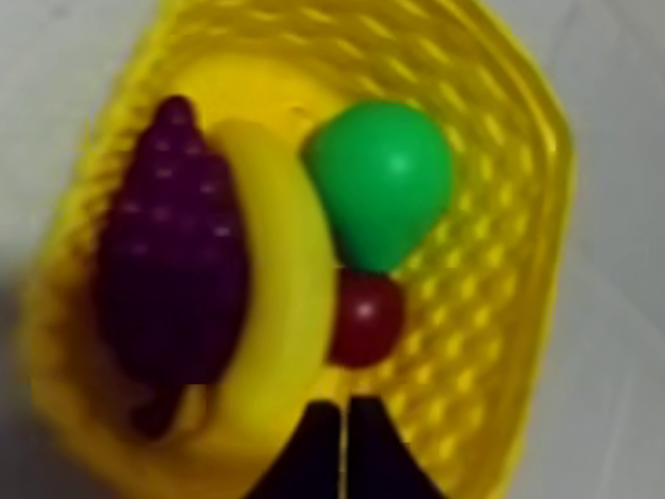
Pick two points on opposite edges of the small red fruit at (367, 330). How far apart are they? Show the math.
True span: about 4.0 cm
Endpoints: (363, 367), (375, 276)
Span in pixels = sqrt((375 - 363)^2 + (367 - 276)^2) = 92 px
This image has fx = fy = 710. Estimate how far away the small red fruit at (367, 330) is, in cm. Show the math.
Depth = focal length * true span / span in pixels = 710 * 4.0 / 92 = 30.9 cm
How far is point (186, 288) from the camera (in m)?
0.243
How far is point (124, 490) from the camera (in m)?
0.176
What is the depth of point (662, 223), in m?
0.479
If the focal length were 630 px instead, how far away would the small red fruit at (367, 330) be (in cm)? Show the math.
Depth = focal length * true span / span in pixels = 630 * 4.0 / 92 = 27.4 cm
